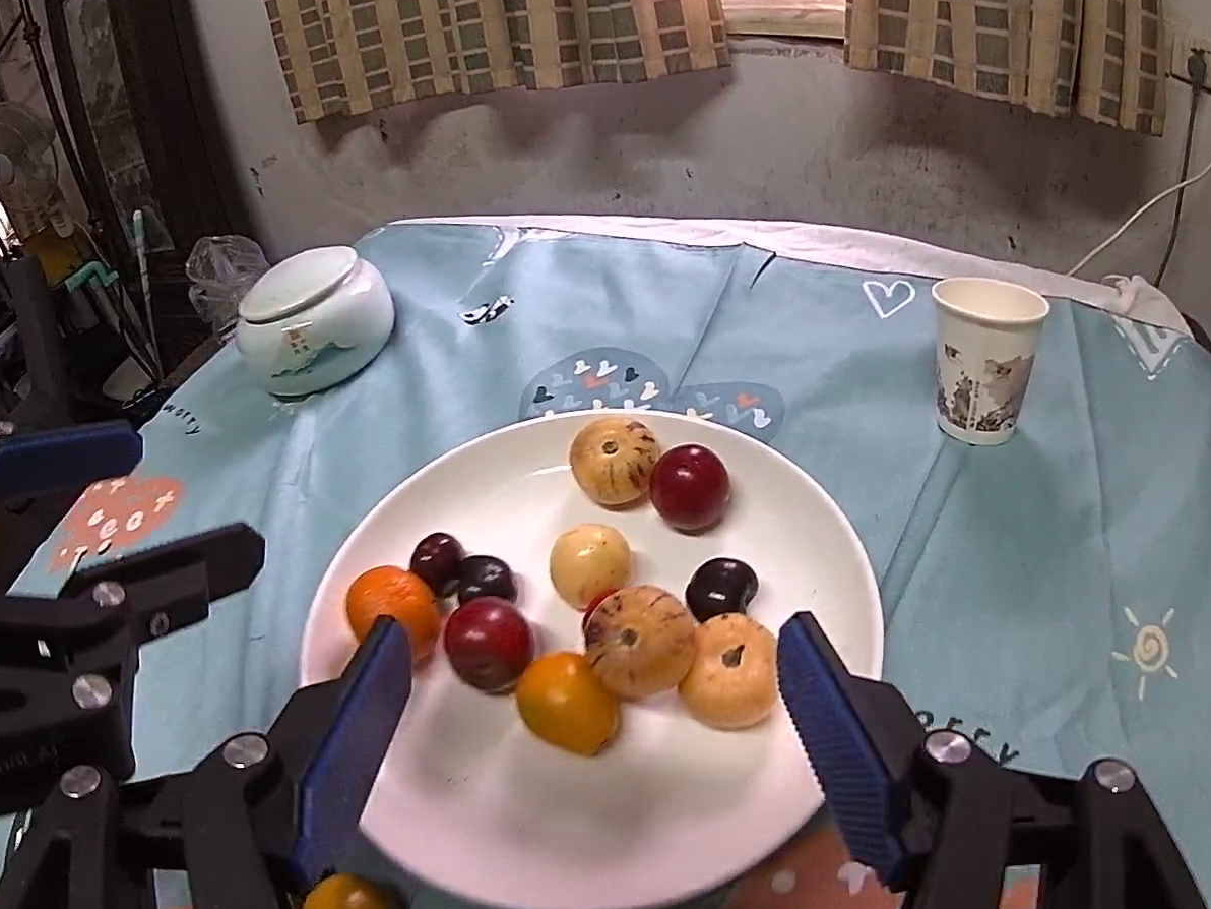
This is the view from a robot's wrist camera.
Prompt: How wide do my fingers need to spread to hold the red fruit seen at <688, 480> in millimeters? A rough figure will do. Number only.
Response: 38

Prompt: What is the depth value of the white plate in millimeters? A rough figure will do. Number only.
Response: 217

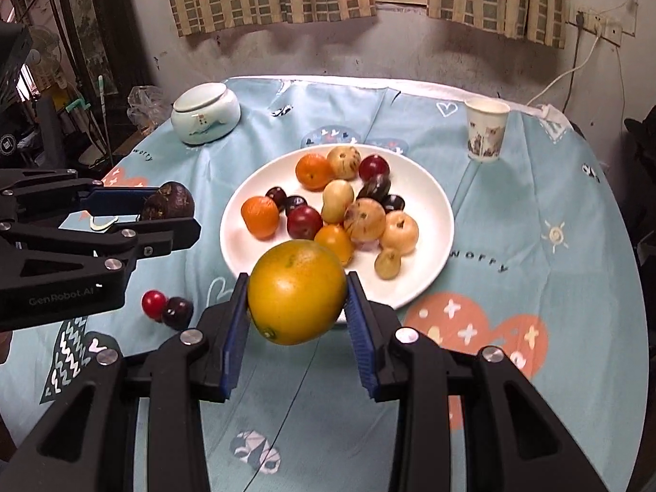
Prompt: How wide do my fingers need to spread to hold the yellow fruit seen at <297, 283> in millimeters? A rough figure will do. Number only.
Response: 37

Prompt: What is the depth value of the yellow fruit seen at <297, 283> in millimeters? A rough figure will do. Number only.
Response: 95

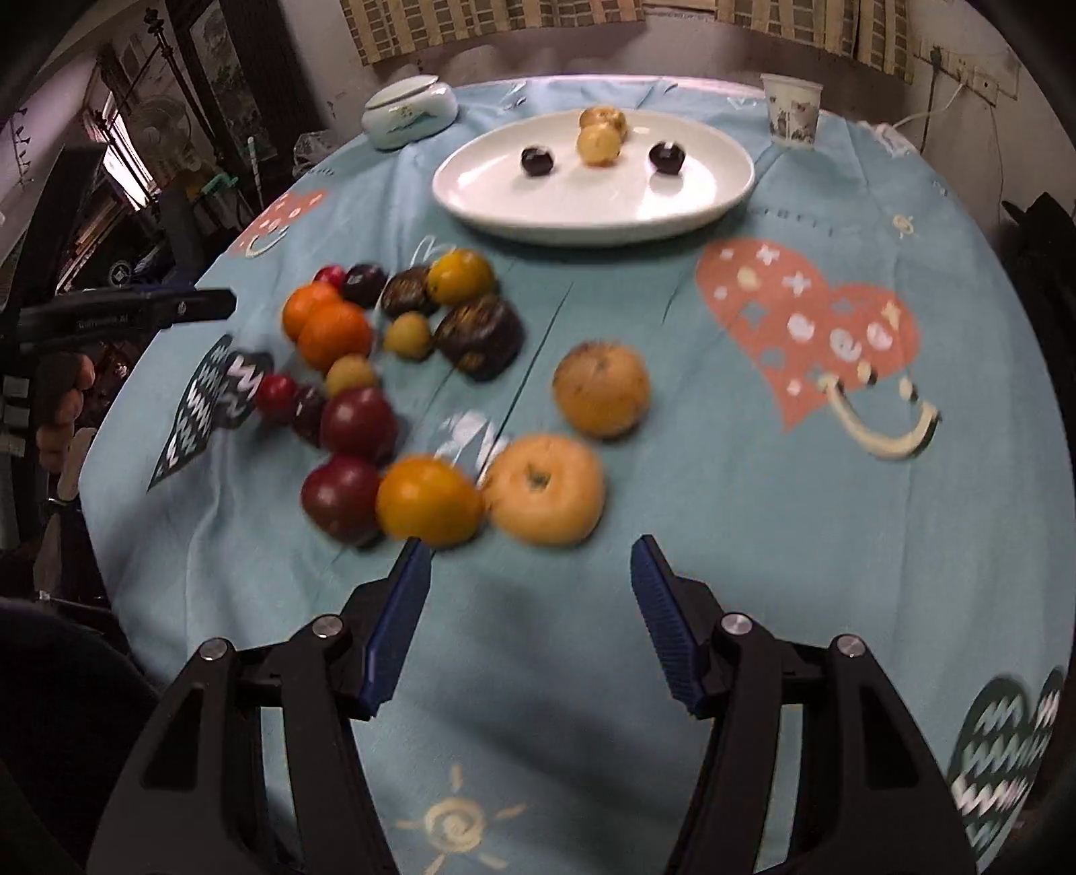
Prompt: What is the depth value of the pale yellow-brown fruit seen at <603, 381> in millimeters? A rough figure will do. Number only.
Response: 159

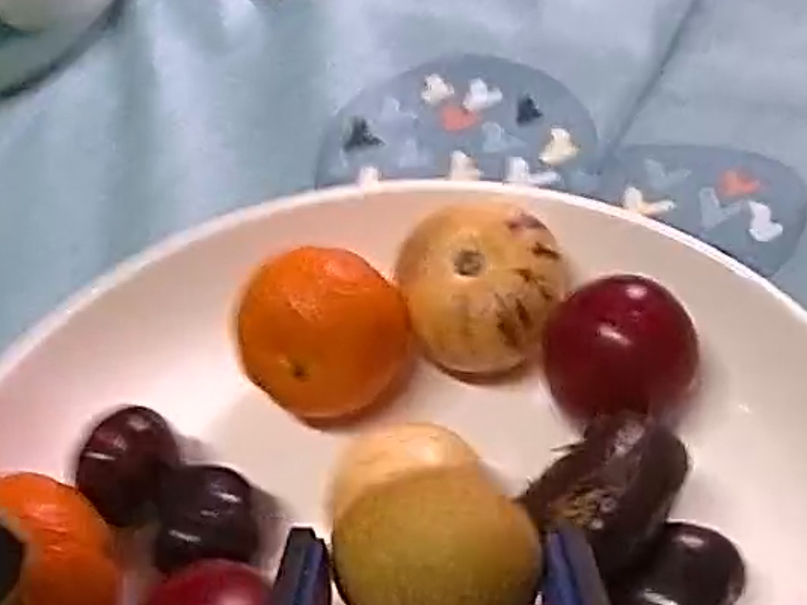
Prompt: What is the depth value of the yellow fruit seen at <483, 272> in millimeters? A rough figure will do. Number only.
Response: 233

